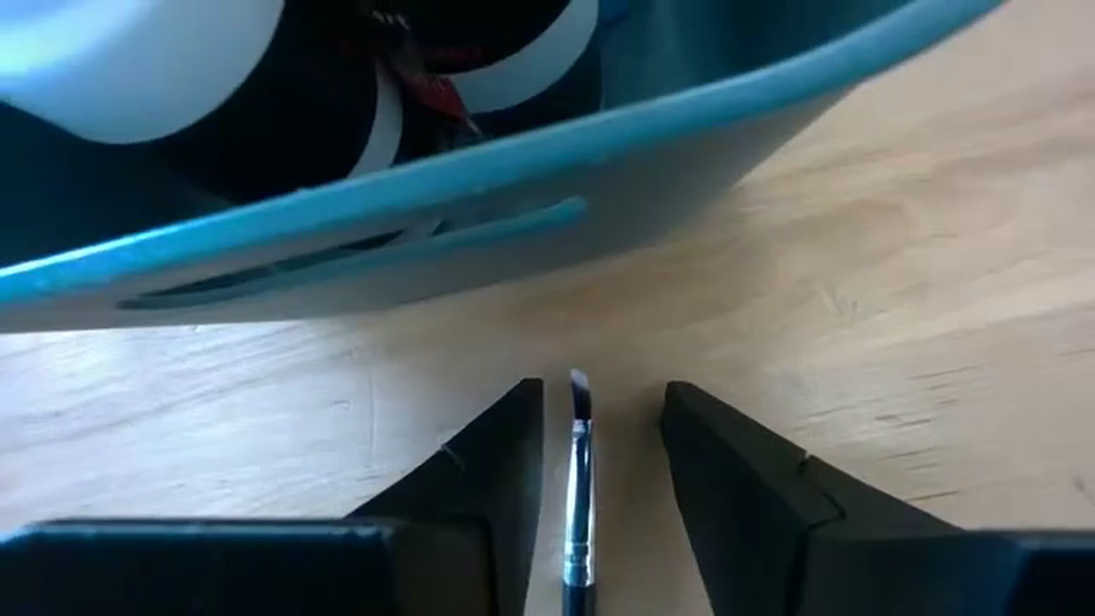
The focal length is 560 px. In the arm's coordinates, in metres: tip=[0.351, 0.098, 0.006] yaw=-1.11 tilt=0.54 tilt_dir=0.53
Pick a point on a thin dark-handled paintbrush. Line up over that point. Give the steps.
Thin dark-handled paintbrush: at (579, 497)
Where the gripper would land: (602, 409)
Gap right in the picture: about -0.005 m
Gap up in the picture: about -0.017 m
Picture right, in the arm's axes = (cos(yaw), sin(yaw)) = (cos(-1.11), sin(-1.11)) = (0.445, -0.896)
Picture up, in the arm's axes = (-sin(yaw), cos(yaw)) = (0.896, 0.445)
Move = gap right * picture right + gap up * picture up = -0.005 * (0.445, -0.896) + (-0.017) * (0.896, 0.445) = (-0.017, -0.003) m
New position = tip + move = (0.351, 0.098) + (-0.017, -0.003) = (0.334, 0.095) m
Distance to move = sqrt((-0.017)^2 + (-0.003)^2) = 0.017 m
Lined up before the move (within 0.02 m)? 0.017 < 0.02, so yes
